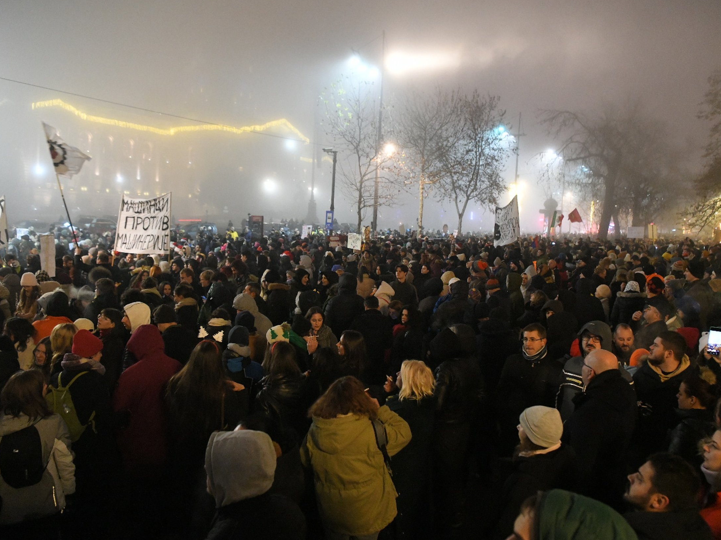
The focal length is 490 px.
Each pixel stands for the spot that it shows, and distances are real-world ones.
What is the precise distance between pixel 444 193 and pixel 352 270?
22.7m

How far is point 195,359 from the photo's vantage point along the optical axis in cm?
354

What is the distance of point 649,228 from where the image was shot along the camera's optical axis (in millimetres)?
34567

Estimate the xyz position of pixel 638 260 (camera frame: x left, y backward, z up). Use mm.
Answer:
(-7433, -12753, 257)

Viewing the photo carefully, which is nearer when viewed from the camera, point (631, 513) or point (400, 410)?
point (631, 513)

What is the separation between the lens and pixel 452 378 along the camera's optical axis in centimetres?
397

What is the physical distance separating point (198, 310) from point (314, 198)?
69308mm

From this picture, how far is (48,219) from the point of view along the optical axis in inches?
2073

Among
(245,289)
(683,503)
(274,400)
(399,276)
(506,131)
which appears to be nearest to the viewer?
(683,503)

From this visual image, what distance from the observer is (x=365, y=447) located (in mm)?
2995

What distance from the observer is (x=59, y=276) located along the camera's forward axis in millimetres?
9079

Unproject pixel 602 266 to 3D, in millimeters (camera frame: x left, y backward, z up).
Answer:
(-5370, -10614, 89)

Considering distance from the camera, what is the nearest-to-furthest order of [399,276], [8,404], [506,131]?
[8,404]
[399,276]
[506,131]

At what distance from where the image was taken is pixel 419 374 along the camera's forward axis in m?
3.73

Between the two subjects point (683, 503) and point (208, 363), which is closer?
point (683, 503)

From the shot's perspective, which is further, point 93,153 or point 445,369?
point 93,153

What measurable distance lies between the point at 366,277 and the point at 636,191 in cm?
4143

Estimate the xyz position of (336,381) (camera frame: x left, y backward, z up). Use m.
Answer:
(0.15, -3.05, -0.70)

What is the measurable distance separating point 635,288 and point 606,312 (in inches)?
26.0

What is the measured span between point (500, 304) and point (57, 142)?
10.1m

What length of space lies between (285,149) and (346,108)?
125 ft

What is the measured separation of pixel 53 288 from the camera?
24.6 feet

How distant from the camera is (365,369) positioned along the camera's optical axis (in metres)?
4.78
